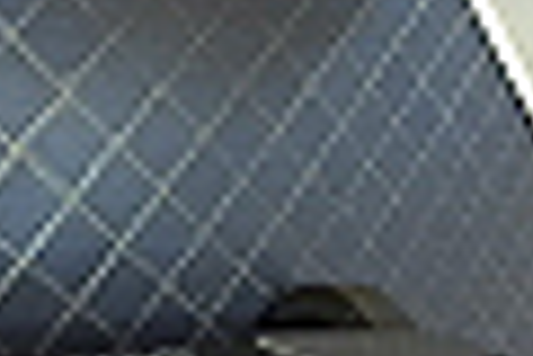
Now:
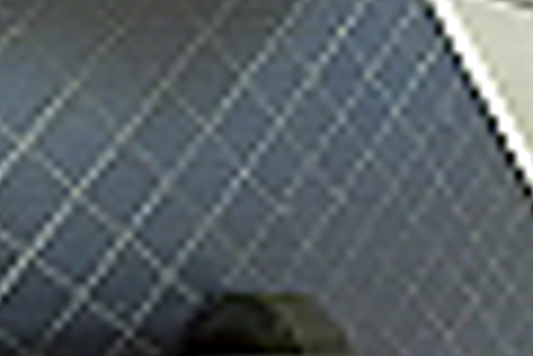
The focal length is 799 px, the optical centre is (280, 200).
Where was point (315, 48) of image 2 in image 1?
[373, 57]
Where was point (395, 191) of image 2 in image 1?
[447, 195]
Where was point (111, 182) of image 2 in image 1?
[191, 180]
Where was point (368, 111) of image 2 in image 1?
[422, 118]
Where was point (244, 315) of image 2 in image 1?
[321, 305]
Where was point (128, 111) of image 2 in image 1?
[208, 114]
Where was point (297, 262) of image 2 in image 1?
[359, 260]
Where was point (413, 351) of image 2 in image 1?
[464, 350]
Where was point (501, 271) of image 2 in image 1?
out of view
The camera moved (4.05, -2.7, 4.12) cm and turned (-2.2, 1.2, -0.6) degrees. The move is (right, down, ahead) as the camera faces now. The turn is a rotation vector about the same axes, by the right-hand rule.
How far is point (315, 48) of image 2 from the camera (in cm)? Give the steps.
In image 1: (373, 57)
Lens distortion: small
Corrected for the turn = (373, 57) rotated by (2.2, -1.2, 0.6) degrees = (358, 26)
Shift in x = 358 - 315 = 43 px
Pixels from centre = 358 - 280 = 78 px
Depth = (focal length * move right - pixels from centre * move ahead) / shift = (799 * 4.05 - 78 * 4.12) / 43 = (3235.95 - 321.36) / 43 = 2914.59 / 43 = 67.8 cm
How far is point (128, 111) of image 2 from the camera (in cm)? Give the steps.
In image 1: (208, 114)
Lens distortion: small
Corrected for the turn = (208, 114) rotated by (2.2, -1.2, 0.6) degrees = (192, 82)
Shift in x = 192 - 128 = 64 px
Pixels from centre = 192 - 280 = -88 px
Depth = (focal length * move right - pixels from centre * move ahead) / shift = (799 * 4.05 - (-88) * 4.12) / 64 = (3235.95 - (-362.56)) / 64 = 3598.51 / 64 = 56.2 cm
